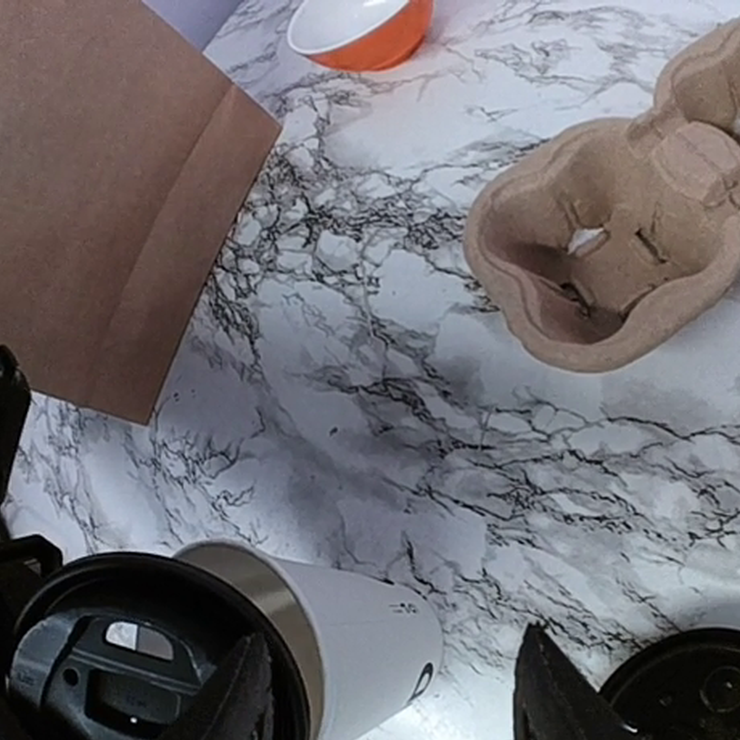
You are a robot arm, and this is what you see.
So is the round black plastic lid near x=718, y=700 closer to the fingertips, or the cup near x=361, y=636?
cup

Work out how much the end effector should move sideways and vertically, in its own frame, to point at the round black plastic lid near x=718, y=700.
12.7 cm to the right, 9.4 cm down

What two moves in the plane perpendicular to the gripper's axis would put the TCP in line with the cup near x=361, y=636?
0.9 cm to the left, 5.6 cm down

